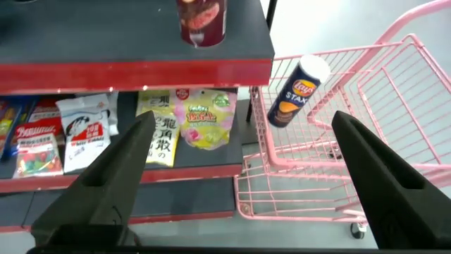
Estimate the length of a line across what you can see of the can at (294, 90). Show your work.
Actual size ≈ 6.3 cm
Opposite edges: (284, 84), (308, 98)
Size in pixels = √((308 - 284)² + (98 - 84)²) = 28 px
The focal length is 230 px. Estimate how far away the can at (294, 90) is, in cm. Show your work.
Depth = focal length · actual size / size in pixels = 230 · 6.3 / 28 = 51.8 cm
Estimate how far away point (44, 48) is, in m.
0.317
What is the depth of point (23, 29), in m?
0.338
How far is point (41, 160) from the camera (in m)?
0.649
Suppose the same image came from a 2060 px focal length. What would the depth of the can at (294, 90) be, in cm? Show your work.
Depth = focal length · actual size / size in pixels = 2060 · 6.3 / 28 = 463.5 cm
